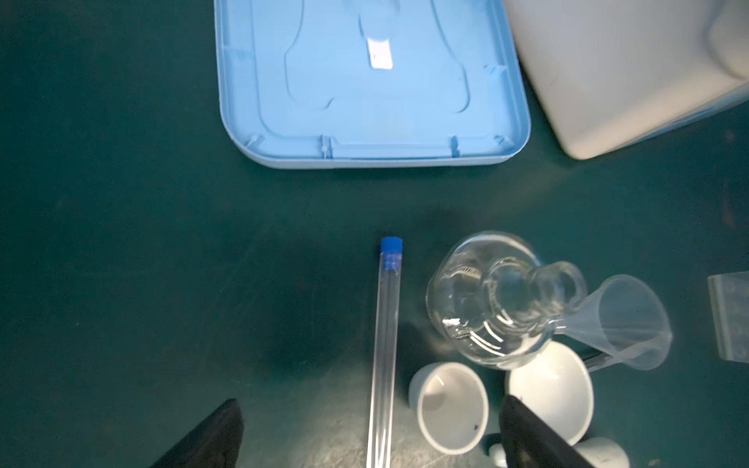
Laterally, the small white cup at <448, 402> lies away from the gripper tips by fifty-three millimetres to the right.
Measured left/right from the fingertips, the blue cap sits seventeen millimetres to the right.
Moving straight along its axis, the tool tip reaches the level of the blue cap after one hundred four millimetres.
The approach depth from the fingertips to the small white cup at <448, 402> is about fifty-one millimetres.
